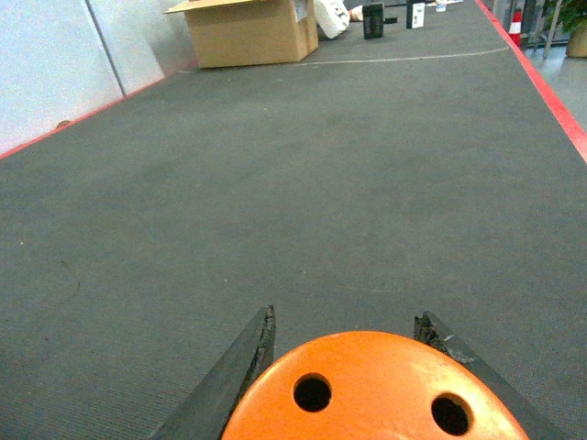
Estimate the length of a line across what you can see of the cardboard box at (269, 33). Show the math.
True span ~ 51.5 cm
Opposite edges: (191, 33), (316, 33)
Span in the image = 316 - 191 = 125 px
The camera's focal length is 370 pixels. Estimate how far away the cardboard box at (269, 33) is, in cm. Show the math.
Depth = focal length * true span / span in the image = 370 * 51.5 / 125 = 152.4 cm
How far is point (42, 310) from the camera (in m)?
0.443
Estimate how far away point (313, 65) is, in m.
1.326
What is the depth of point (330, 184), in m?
0.601
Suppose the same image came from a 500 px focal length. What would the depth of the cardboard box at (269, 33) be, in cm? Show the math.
Depth = focal length * true span / span in the image = 500 * 51.5 / 125 = 206.0 cm
